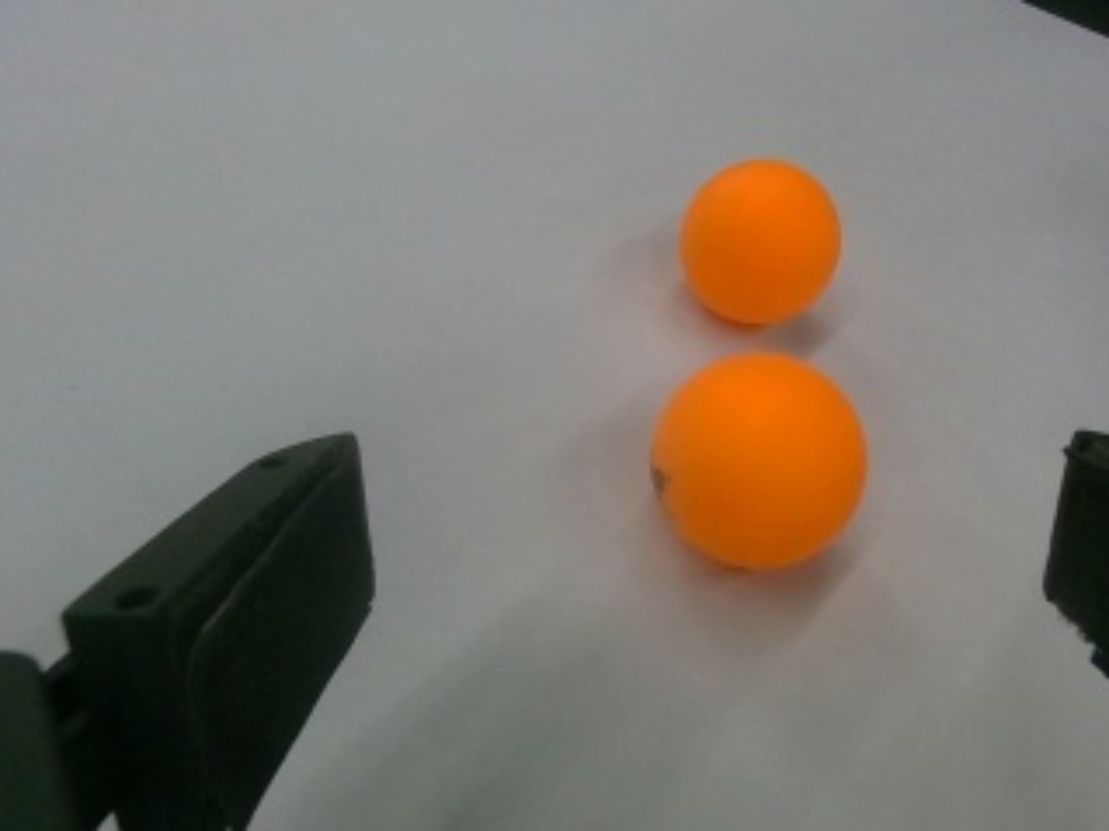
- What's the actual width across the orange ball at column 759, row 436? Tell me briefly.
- Something like 1.5 inches.
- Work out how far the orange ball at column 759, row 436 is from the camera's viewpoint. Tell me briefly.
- Roughly 5.0 inches.
